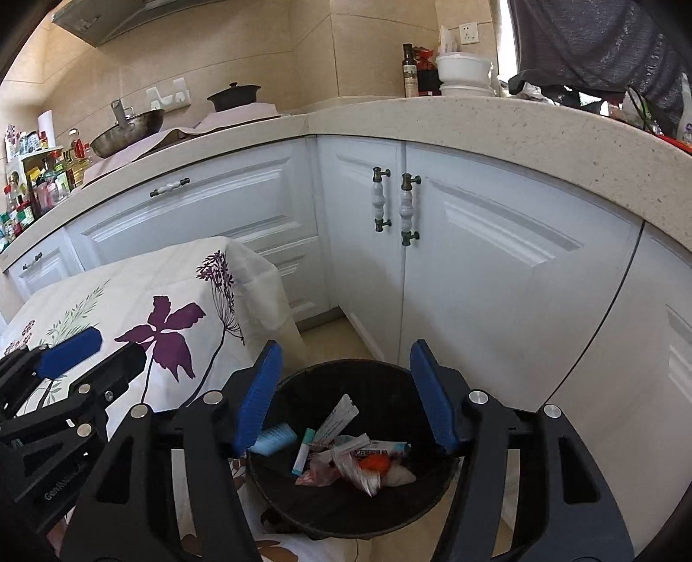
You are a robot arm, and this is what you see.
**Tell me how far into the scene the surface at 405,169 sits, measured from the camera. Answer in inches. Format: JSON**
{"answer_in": 15.2}

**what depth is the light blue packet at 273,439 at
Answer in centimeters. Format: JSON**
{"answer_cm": 32.9}

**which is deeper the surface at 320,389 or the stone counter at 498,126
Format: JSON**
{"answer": "surface at 320,389"}

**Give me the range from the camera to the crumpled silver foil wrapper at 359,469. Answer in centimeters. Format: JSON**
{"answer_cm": 32.9}

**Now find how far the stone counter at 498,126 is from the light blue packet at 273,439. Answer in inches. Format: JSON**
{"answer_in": 18.4}

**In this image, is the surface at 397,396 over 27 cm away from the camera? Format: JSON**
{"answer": true}

